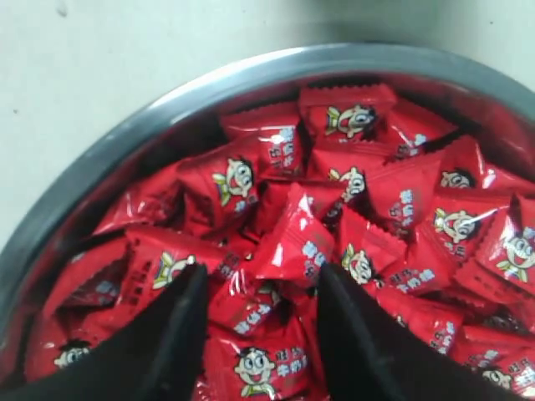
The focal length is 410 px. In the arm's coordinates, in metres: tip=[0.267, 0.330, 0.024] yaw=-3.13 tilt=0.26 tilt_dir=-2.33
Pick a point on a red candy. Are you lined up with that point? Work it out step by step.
Red candy: pixel (343, 113)
Going straight down, the gripper lands at: (253, 268)
Error right in the picture ≈ 0.027 m
Error up in the picture ≈ 0.052 m
Picture right, in the arm's axes = (cos(yaw), sin(yaw)) = (cos(-3.13), sin(-3.13)) = (-1.000, -0.012)
Picture up, in the arm's axes = (-sin(yaw), cos(yaw)) = (0.012, -1.000)
Move = error right · picture right + error up · picture up = 0.027 · (-1.000, -0.012) + 0.052 · (0.012, -1.000) = (-0.026, -0.052) m
New position = tip + move = (0.267, 0.330) + (-0.026, -0.052) = (0.241, 0.278) m
Length of the move = √((-0.026)² + (-0.052)²) = 0.058 m
Lined up (within 0.02 m)? 0.058 ≥ 0.02, so no
